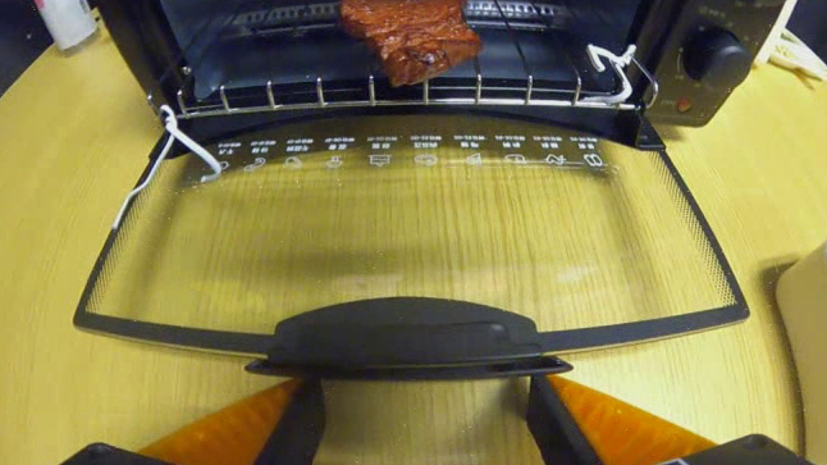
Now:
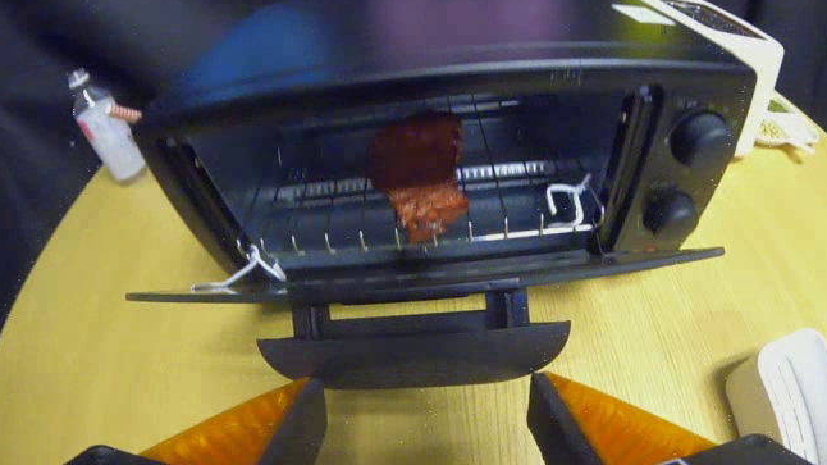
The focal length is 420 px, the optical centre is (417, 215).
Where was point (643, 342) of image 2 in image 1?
[680, 224]
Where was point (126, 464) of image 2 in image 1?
on the gripper
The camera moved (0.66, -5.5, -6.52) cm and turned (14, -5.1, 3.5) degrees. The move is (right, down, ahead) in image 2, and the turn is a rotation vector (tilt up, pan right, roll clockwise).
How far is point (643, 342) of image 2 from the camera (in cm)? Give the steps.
Same point in image 1: (680, 224)
Lens distortion: too large to triangulate
Depth by eye ~ 23.5 cm
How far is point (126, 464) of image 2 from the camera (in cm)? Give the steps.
Same point in image 1: it moves with the camera, so can't triangulate
Depth by eye ~ 6.2 cm
